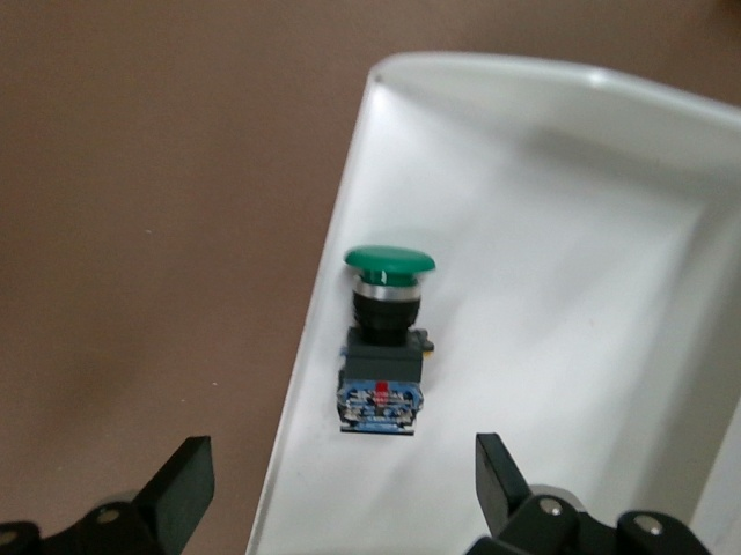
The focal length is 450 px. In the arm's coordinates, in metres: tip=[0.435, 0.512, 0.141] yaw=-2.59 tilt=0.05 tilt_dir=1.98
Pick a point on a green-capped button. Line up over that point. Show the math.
Green-capped button: pixel (382, 348)
Spot straight below the gripper: (349, 394)
Error right in the image ~ 0.016 m
Error up in the image ~ 0.022 m
Image right, in the arm's axes = (cos(yaw), sin(yaw)) = (cos(-2.59), sin(-2.59)) = (-0.852, -0.524)
Image up, in the arm's axes = (-sin(yaw), cos(yaw)) = (0.524, -0.852)
Move = error right * image right + error up * image up = 0.016 * (-0.852, -0.524) + 0.022 * (0.524, -0.852) = (-0.002, -0.027) m
New position = tip + move = (0.435, 0.512) + (-0.002, -0.027) = (0.433, 0.485) m
Length of the move = sqrt((-0.002)**2 + (-0.027)**2) = 0.027 m
Already lined up (within 0.02 m)? 0.027 >= 0.02, so no
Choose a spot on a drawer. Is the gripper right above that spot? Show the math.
Drawer: pixel (556, 348)
Spot straight below the gripper: (349, 394)
Error right in the image ~ 0.103 m
Error up in the image ~ 0.013 m
Image right, in the arm's axes = (cos(yaw), sin(yaw)) = (cos(-2.59), sin(-2.59)) = (-0.852, -0.524)
Image up, in the arm's axes = (-sin(yaw), cos(yaw)) = (0.524, -0.852)
Move = error right * image right + error up * image up = 0.103 * (-0.852, -0.524) + 0.013 * (0.524, -0.852) = (-0.081, -0.065) m
New position = tip + move = (0.435, 0.512) + (-0.081, -0.065) = (0.354, 0.447) m
Length of the move = sqrt((-0.081)**2 + (-0.065)**2) = 0.104 m
Lined up (within 0.02 m)? 0.104 >= 0.02, so no
